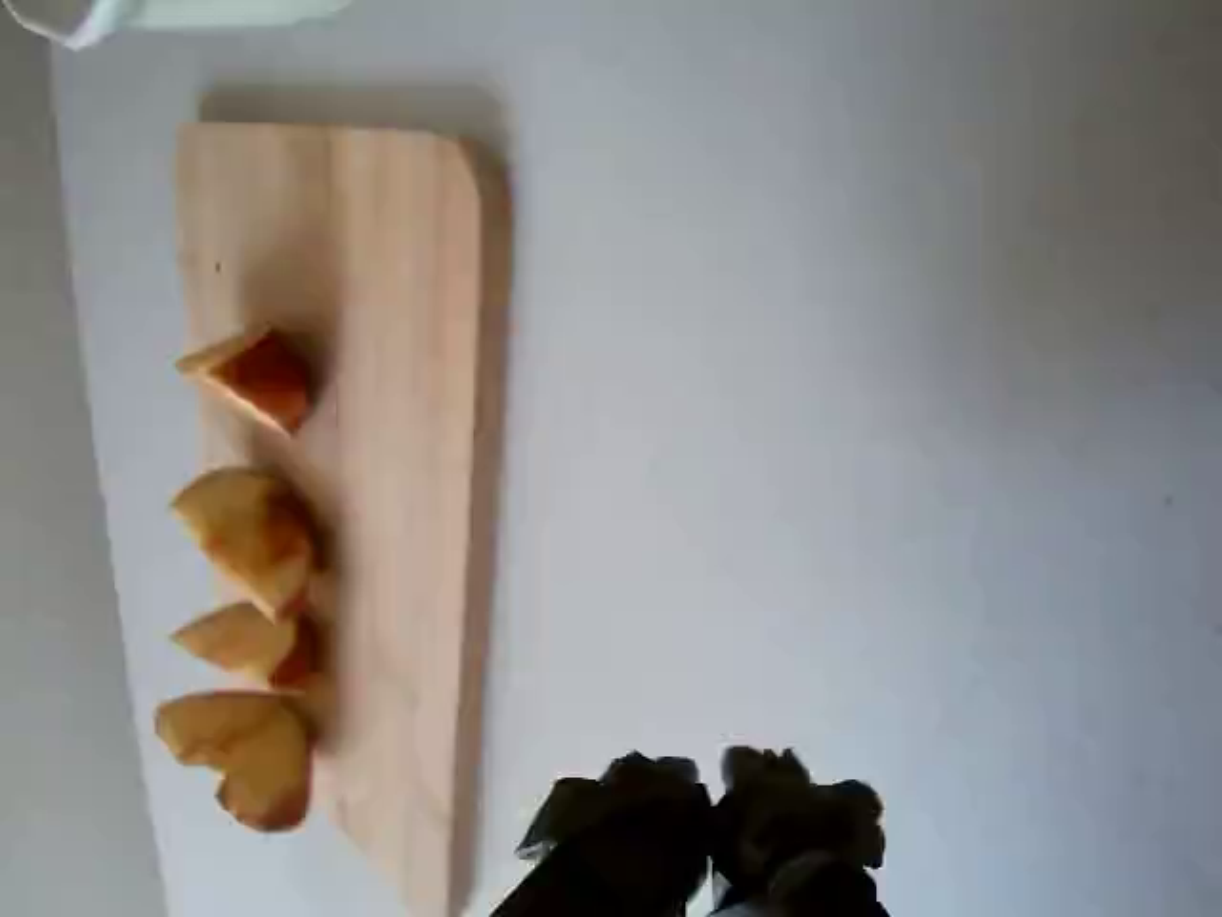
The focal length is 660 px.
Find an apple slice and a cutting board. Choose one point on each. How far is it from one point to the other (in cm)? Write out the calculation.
Apple slice: pixel (252, 371), depth ≈ 18.1 cm
Cutting board: pixel (354, 239), depth ≈ 16.2 cm
Offset across the image ≈ 4.4 cm
Depth offset = 18.1 − 16.2 = 1.9 cm
Total distance = √(offset across the image² + depth offset²) = √(4.4² + 1.9²) = 4.8 cm
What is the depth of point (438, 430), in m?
0.160
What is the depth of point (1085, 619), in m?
0.094
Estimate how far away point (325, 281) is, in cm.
17.4
